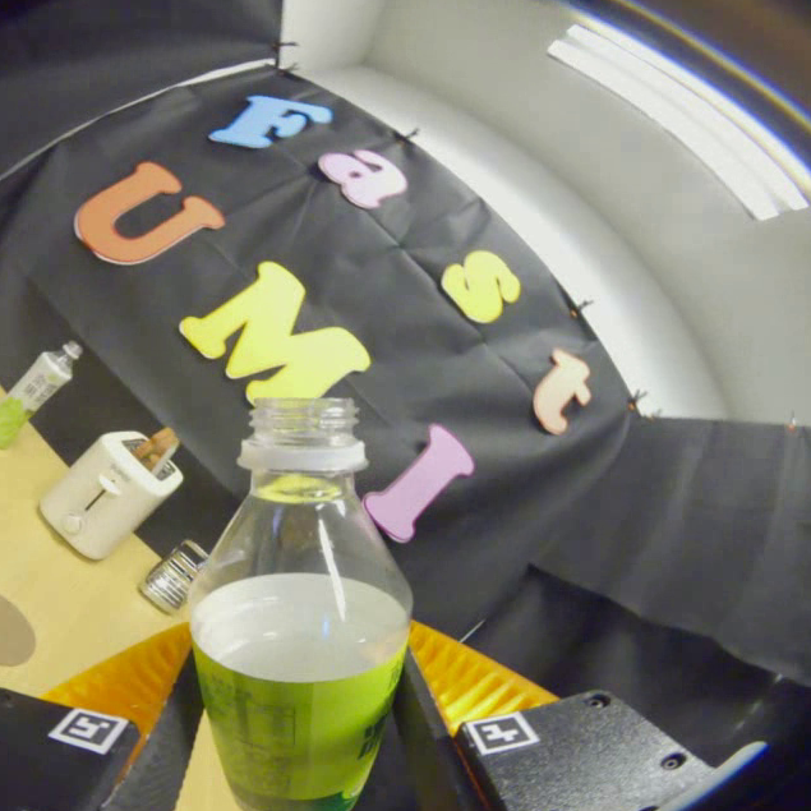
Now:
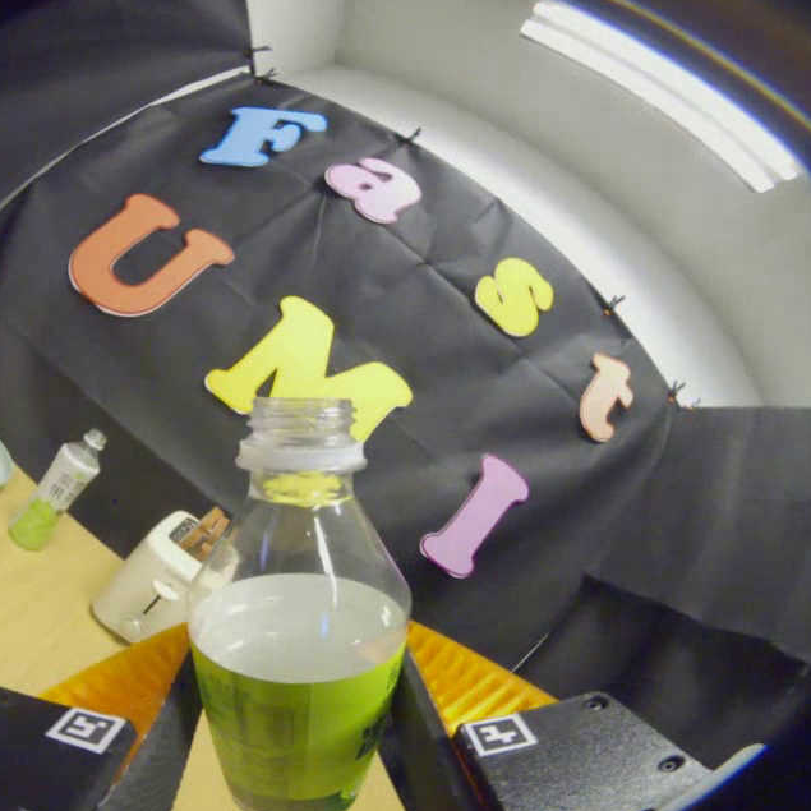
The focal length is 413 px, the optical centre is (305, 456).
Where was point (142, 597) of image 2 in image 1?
[86, 492]
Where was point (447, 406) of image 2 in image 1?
[403, 377]
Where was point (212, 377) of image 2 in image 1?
[186, 323]
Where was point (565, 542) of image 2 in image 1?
[508, 522]
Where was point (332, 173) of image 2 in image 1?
[326, 160]
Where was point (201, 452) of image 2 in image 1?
[166, 387]
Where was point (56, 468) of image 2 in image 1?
[33, 371]
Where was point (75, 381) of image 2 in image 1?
[64, 314]
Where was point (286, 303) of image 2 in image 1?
[264, 267]
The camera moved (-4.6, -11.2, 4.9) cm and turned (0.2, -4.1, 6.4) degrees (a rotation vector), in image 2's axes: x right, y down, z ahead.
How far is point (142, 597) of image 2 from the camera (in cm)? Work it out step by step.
In image 1: (86, 492)
Lens distortion: too large to triangulate
Depth ≈ 45.2 cm
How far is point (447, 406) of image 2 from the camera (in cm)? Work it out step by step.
In image 1: (403, 377)
Lens distortion: too large to triangulate
Depth ≈ 83.9 cm
